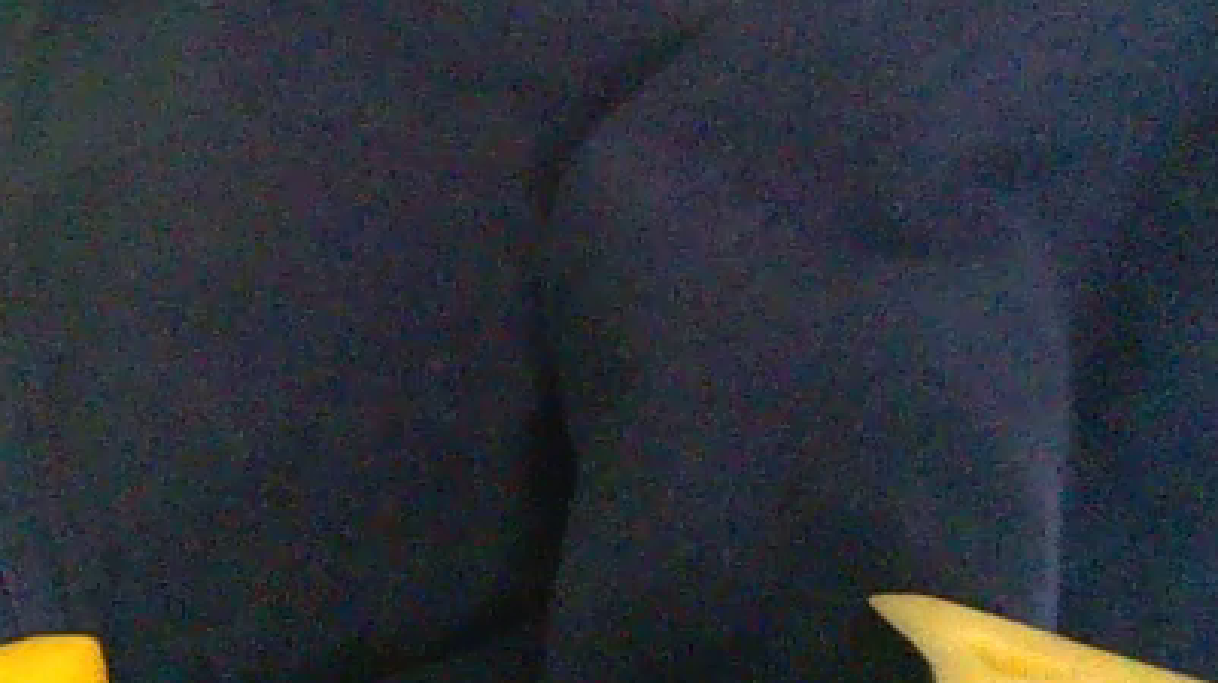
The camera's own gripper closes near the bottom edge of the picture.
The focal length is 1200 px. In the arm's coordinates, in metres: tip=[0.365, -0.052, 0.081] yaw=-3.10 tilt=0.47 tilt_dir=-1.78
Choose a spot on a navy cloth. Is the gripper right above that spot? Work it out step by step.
Navy cloth: at (435, 338)
Going straight down, the gripper lands at: (424, 505)
Error right in the image ≈ 0.002 m
Error up in the image ≈ 0.020 m
Image right, in the arm's axes = (cos(yaw), sin(yaw)) = (cos(-3.10), sin(-3.10)) = (-0.999, -0.042)
Image up, in the arm's axes = (-sin(yaw), cos(yaw)) = (0.042, -0.999)
Move = error right × image right + error up × image up = 0.002 × (-0.999, -0.042) + 0.020 × (0.042, -0.999) = (-0.001, -0.020) m
New position = tip + move = (0.365, -0.052) + (-0.001, -0.020) = (0.364, -0.072) m
Length of the move = √((-0.001)² + (-0.020)²) = 0.02002 m
Lined up (within 0.02 m)? 0.02002 ≥ 0.02, so no
